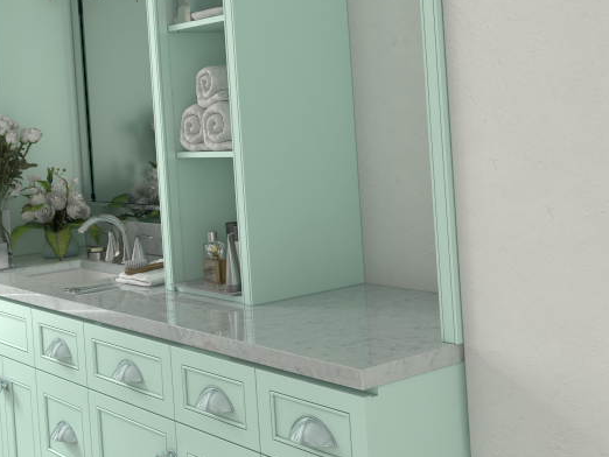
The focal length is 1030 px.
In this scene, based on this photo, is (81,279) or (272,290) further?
(81,279)

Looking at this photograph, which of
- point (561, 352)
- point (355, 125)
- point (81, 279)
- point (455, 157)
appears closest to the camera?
point (561, 352)

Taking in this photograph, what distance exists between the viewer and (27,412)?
3.77 m

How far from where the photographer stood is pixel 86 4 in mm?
4611

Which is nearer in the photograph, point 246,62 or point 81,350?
point 246,62

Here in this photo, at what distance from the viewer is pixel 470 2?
2.27 meters

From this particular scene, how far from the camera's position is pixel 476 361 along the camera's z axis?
2.40 meters

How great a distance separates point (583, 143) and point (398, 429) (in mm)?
748

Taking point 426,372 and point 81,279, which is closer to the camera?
point 426,372

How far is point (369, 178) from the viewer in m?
3.25

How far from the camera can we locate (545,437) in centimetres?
227

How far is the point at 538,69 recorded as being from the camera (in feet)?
7.05

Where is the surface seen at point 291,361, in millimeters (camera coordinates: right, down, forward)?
(-31, 308, 2444)

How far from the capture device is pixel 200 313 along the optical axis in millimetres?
3009

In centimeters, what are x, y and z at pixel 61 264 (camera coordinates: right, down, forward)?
(-101, 15, 434)

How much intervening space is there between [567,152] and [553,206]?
122mm

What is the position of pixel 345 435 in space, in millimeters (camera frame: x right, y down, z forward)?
(91, 453, 2336)

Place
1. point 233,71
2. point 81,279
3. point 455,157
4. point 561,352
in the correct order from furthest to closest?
point 81,279
point 233,71
point 455,157
point 561,352

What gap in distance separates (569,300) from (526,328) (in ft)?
0.46

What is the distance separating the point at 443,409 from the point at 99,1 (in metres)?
2.81

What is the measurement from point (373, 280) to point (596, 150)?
1.32 meters

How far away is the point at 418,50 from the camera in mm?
3007

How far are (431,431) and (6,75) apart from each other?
9.60 ft
